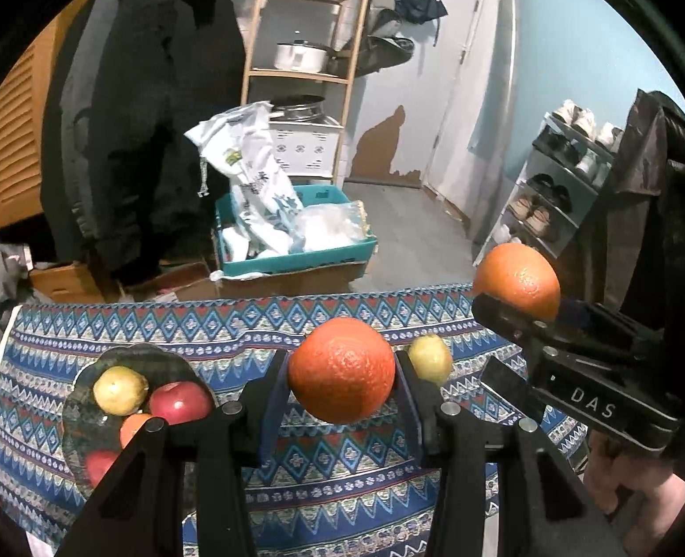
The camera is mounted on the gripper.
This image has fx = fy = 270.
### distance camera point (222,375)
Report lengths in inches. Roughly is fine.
13 in

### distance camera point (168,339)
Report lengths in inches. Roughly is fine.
13 in

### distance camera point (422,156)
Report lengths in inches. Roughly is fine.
68 in

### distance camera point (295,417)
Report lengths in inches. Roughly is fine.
11 in

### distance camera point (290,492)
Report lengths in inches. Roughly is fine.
9 in

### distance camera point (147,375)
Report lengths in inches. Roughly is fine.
11 in

